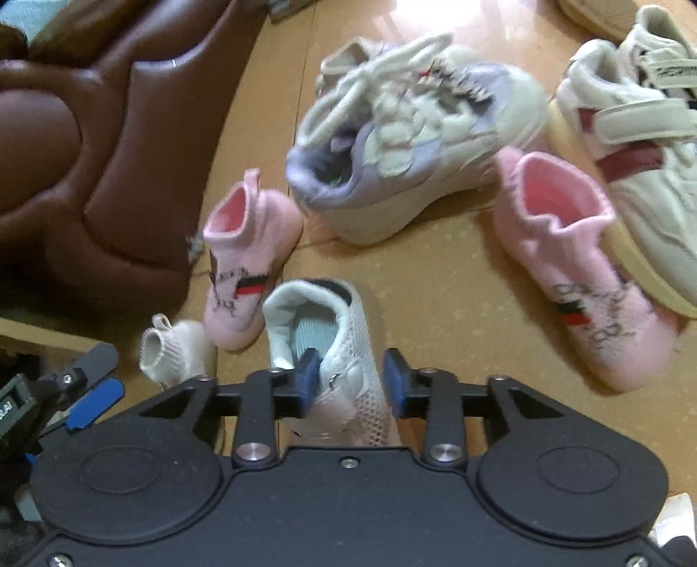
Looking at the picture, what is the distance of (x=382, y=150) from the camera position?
0.159 meters

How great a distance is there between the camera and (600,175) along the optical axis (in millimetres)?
124

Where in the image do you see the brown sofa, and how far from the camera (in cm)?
(87, 153), 22.5 cm

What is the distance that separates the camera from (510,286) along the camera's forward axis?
0.186m

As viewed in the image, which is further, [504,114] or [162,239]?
[162,239]

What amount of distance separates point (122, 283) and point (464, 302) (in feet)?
1.002

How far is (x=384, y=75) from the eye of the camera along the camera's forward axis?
0.154m

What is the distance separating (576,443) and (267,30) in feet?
2.265

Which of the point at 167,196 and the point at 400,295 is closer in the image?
the point at 400,295

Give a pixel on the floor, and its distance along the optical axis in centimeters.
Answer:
[436, 314], 20.6 centimeters

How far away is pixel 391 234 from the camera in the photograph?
9.10 inches

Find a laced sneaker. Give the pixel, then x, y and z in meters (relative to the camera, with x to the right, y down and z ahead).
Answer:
(414, 144), at (0.034, -0.074, 0.158)

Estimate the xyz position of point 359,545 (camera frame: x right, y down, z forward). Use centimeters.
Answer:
(0.1, 3.7, 3.6)

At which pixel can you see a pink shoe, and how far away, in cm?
[246, 271], 23.8 cm

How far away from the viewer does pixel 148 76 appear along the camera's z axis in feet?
0.929

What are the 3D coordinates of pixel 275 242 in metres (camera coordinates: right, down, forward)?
(-0.057, -0.033, 0.247)

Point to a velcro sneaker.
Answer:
(632, 148)

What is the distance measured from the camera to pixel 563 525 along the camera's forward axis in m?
0.032

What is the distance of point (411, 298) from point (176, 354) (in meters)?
0.196

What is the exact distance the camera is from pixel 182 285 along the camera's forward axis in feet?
1.082

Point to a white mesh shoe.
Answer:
(336, 349)

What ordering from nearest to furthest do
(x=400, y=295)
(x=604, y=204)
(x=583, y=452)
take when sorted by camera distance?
(x=583, y=452)
(x=604, y=204)
(x=400, y=295)

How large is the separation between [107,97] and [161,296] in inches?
9.26
